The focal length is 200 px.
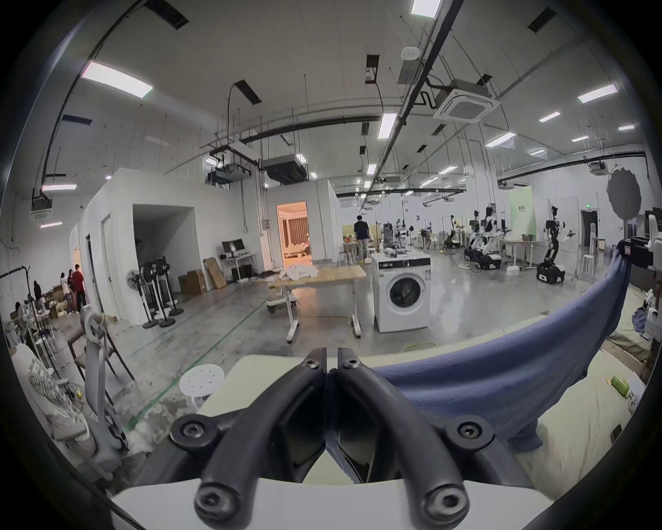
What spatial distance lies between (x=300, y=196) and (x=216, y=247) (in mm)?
3387

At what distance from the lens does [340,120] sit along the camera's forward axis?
11.820 feet

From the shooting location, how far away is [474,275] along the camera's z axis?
3.748m

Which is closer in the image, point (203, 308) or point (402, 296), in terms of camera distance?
point (402, 296)

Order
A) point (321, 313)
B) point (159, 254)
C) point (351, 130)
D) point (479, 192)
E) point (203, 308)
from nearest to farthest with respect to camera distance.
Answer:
point (321, 313)
point (203, 308)
point (159, 254)
point (479, 192)
point (351, 130)

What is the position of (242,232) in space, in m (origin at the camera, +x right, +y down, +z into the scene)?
(-3.092, -1.131, 6.264)

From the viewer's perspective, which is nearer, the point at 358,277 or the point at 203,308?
the point at 358,277

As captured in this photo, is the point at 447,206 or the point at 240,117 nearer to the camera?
the point at 240,117

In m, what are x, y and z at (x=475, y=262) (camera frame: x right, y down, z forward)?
(3.814, -0.087, 4.252)

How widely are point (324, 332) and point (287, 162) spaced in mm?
4879

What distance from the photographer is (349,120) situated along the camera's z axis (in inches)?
141.09

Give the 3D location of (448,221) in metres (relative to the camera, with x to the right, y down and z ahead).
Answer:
(5.054, -1.889, 7.354)

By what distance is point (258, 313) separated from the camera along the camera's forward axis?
119.31 inches

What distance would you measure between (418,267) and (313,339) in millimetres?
1414

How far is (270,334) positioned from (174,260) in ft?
14.743

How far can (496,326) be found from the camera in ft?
5.586

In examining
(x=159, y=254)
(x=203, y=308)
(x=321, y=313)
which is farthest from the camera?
(x=159, y=254)

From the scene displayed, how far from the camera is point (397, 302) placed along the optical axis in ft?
6.751

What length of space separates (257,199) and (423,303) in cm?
610.2

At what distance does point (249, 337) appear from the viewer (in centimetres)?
223.9

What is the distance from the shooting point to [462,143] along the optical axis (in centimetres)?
526.4

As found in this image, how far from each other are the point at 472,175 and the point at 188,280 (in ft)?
31.725

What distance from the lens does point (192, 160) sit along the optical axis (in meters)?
5.921
